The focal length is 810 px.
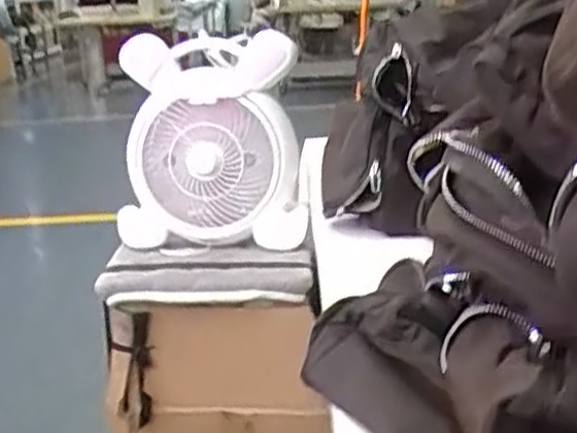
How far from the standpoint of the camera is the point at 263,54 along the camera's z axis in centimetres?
105.2

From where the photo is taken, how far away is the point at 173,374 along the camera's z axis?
1.019 metres

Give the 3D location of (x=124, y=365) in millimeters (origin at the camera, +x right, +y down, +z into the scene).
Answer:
(-206, 187, 1006)

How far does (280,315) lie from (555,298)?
2.018ft

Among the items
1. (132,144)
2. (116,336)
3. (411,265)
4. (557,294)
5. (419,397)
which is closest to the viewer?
(557,294)

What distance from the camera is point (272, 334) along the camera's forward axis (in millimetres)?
1002

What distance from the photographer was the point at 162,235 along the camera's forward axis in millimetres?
1098

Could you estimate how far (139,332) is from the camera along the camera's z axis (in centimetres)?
99.8

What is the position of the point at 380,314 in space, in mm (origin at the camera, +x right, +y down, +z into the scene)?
(59, 63, 520)

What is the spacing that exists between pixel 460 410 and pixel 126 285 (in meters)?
0.646

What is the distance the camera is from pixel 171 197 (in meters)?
1.083

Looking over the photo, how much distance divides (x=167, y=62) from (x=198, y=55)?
0.042 metres

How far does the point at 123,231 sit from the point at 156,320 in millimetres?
161

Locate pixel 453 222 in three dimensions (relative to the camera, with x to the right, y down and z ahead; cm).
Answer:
(9.8, 0.3, 48.1)

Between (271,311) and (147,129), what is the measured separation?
306 millimetres

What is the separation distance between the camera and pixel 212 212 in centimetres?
108.3

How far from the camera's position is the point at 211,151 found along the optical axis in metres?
1.053

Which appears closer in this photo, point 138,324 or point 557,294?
point 557,294

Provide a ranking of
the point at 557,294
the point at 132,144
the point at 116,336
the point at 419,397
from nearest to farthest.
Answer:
the point at 557,294 < the point at 419,397 < the point at 116,336 < the point at 132,144

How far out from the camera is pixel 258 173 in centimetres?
106.9

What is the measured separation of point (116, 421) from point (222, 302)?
0.210 meters

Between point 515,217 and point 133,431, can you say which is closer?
point 515,217
